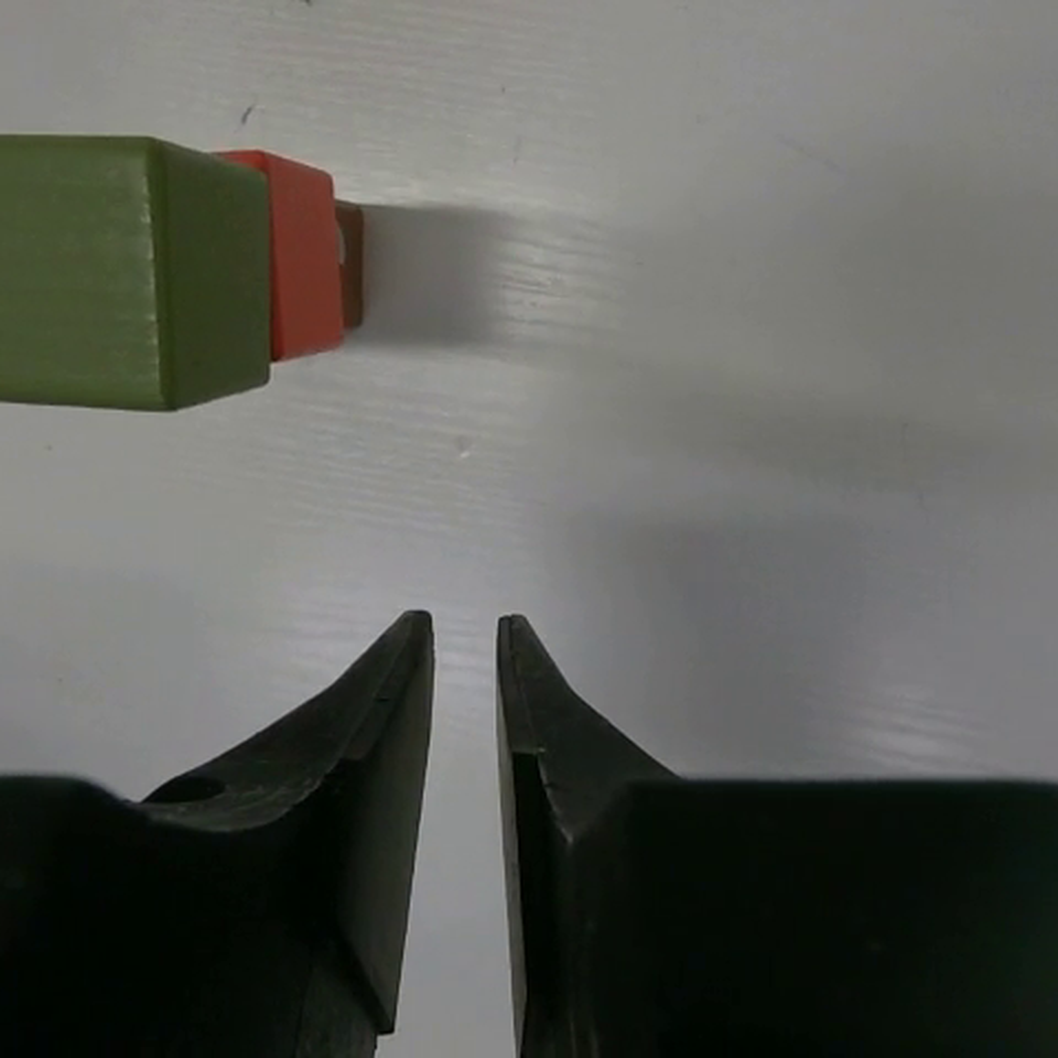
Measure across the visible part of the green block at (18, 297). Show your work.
True size ≈ 2.9 cm
Edges: (17, 400), (21, 137)
Size in pixels = √((21 − 17)² + (400 − 137)²) = 263 px
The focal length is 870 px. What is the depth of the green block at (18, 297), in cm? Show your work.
Distance = focal length × true size ÷ size in pixels = 870 × 2.9 ÷ 263 = 9.6 cm
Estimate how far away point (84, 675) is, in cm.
25.5
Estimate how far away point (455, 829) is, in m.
0.248
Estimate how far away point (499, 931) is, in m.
0.255
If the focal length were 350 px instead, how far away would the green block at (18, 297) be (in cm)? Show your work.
Distance = focal length × true size ÷ size in pixels = 350 × 2.9 ÷ 263 = 3.9 cm
